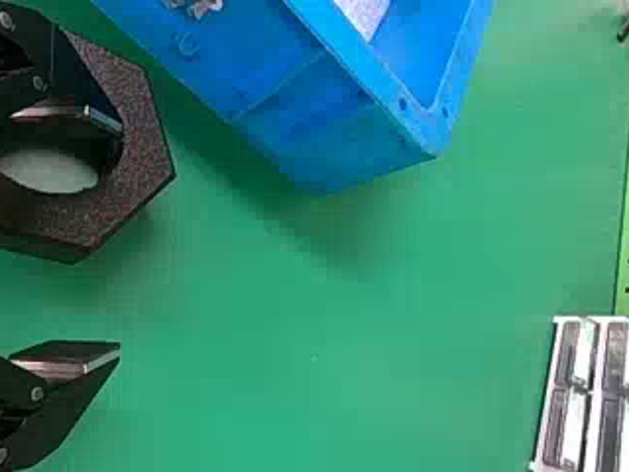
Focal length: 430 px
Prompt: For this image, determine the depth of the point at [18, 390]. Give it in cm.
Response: 10.1

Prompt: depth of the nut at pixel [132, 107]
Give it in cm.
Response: 17.7

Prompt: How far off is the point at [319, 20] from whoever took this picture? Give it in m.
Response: 0.177

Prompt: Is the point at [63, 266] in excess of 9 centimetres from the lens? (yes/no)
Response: yes

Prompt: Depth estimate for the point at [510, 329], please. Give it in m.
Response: 0.426

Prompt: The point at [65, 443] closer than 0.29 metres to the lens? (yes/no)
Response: yes

